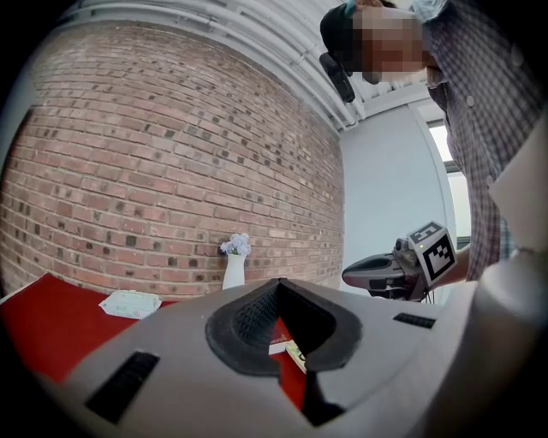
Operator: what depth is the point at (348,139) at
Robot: 150.0 cm
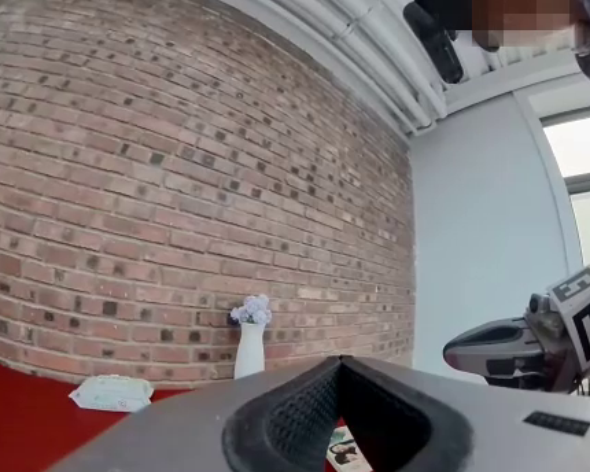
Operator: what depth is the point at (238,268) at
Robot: 71.8 cm
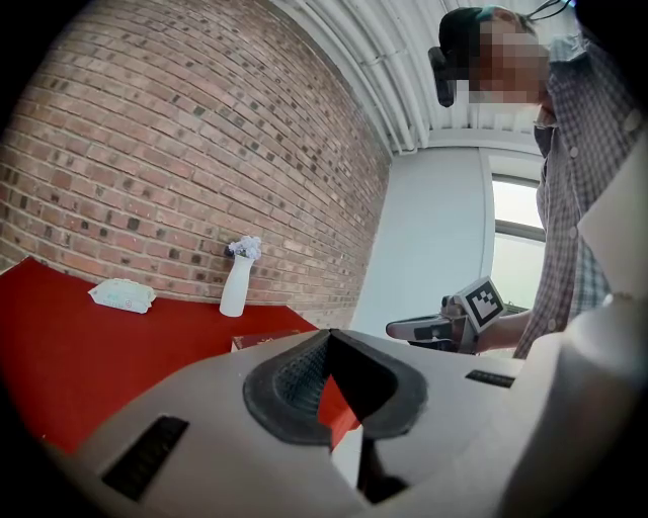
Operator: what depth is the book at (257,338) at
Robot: 35.1 cm
